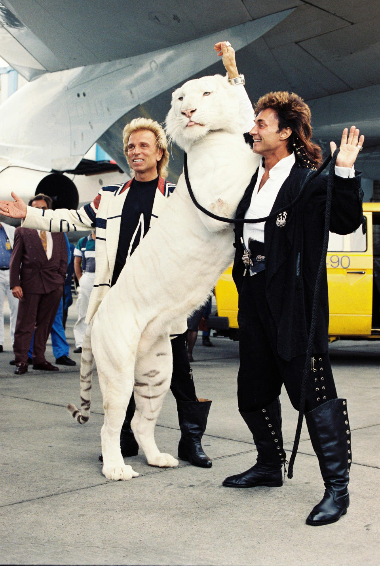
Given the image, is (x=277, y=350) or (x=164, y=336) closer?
(x=277, y=350)

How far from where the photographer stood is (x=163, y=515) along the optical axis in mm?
2572

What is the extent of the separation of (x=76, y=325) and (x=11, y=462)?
4840 millimetres

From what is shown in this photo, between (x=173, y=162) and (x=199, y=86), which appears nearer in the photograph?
(x=199, y=86)

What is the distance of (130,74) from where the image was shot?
9055 mm

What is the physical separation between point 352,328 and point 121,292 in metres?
4.55

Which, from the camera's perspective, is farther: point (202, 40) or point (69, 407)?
point (202, 40)

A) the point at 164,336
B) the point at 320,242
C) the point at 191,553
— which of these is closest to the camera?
the point at 191,553

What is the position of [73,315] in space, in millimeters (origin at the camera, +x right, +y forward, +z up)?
(-2595, 13633, -714)

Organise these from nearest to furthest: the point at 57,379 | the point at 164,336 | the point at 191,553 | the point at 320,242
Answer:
the point at 191,553, the point at 320,242, the point at 164,336, the point at 57,379

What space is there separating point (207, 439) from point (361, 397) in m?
1.94

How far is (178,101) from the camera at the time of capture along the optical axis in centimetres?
265

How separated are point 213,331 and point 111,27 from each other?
5.42m

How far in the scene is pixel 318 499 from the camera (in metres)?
2.78

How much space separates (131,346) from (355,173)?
129cm

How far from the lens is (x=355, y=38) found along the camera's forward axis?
25.6ft

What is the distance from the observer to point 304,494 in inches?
112

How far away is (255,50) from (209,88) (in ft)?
20.0

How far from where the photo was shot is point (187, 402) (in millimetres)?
3383

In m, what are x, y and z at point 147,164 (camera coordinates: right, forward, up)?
(-0.23, 3.35, 0.65)

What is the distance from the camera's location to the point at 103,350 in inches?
116

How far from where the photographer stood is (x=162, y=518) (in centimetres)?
253

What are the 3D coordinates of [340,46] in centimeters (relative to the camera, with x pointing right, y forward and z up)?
(195, 795, 307)
